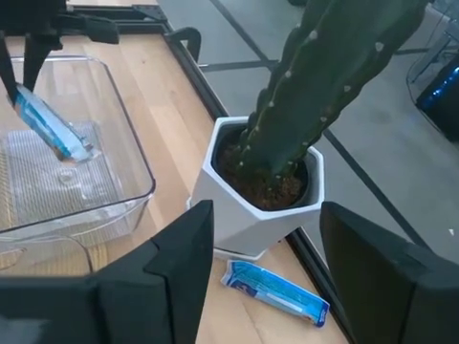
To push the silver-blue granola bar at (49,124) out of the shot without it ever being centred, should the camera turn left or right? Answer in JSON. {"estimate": "right"}
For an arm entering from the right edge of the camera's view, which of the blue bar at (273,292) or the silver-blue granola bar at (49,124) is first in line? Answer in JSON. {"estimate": "the blue bar"}
